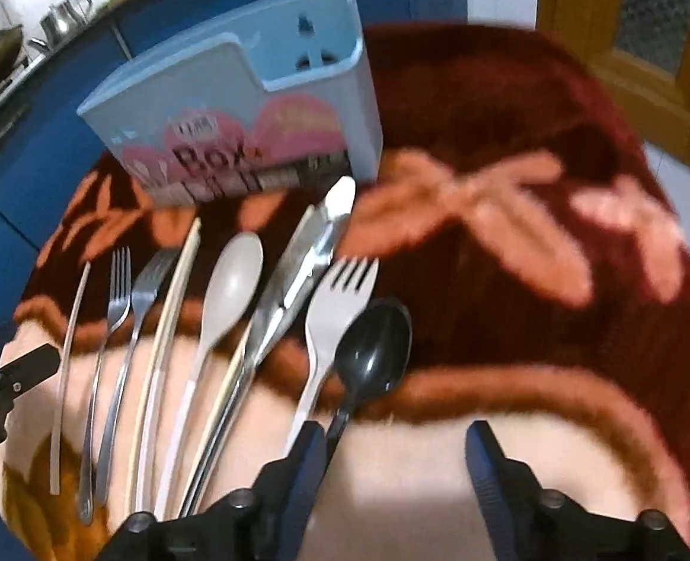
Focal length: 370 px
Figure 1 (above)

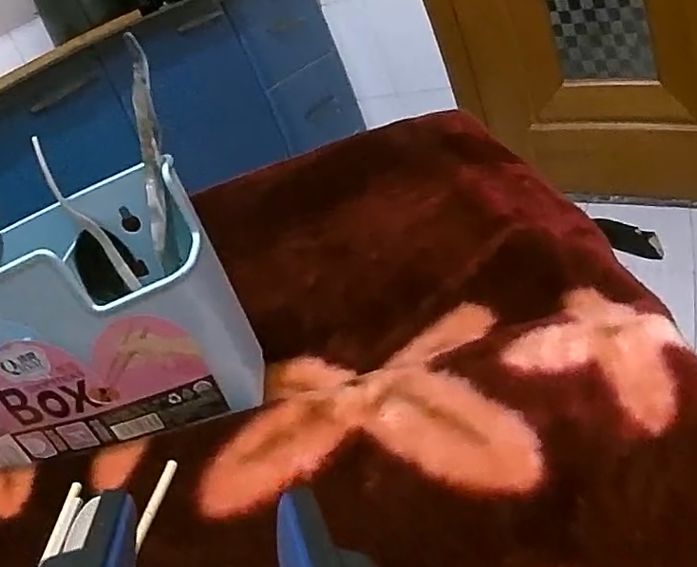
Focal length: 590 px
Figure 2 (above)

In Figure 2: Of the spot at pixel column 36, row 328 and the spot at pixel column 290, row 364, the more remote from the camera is the spot at pixel column 290, row 364.
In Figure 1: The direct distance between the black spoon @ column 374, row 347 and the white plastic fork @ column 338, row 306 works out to 2.9 cm.
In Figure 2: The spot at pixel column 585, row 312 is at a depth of 25.4 cm.
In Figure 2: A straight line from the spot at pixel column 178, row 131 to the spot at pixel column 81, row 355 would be 91.3 cm long.
